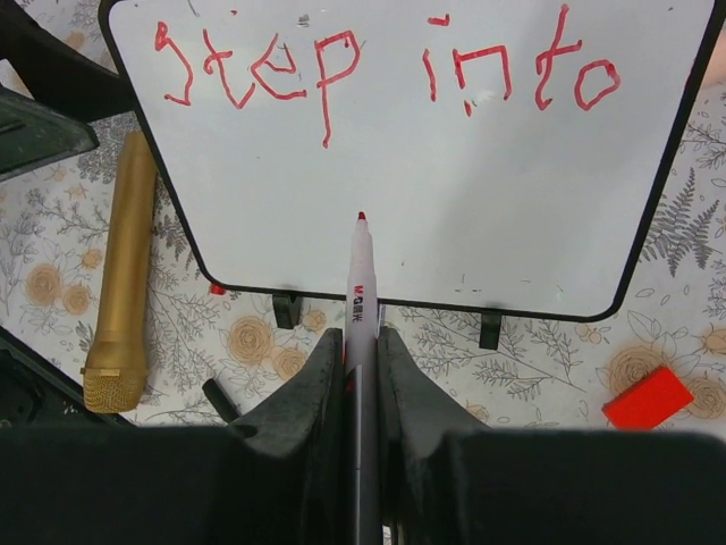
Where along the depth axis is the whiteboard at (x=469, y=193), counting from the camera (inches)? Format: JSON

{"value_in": 11.1}

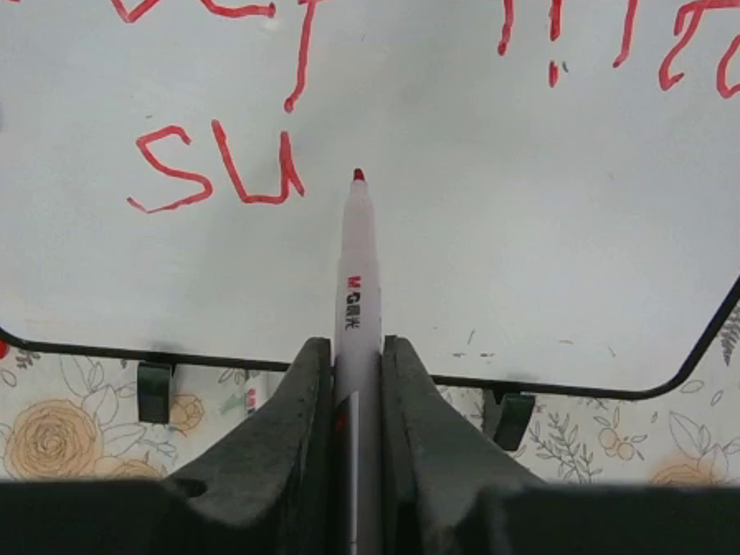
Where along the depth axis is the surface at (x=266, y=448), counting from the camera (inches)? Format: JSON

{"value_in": 3.5}

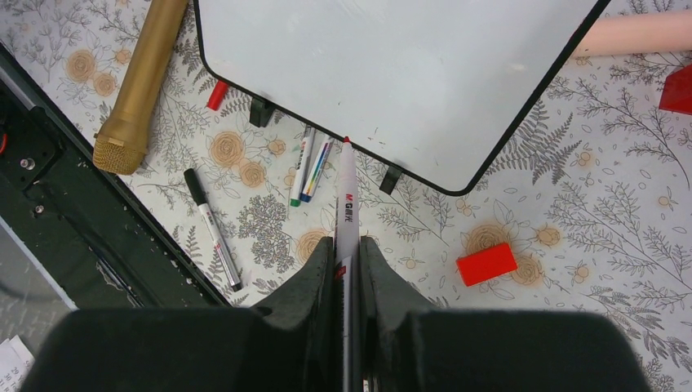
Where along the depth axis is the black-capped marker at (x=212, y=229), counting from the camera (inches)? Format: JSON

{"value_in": 14.7}

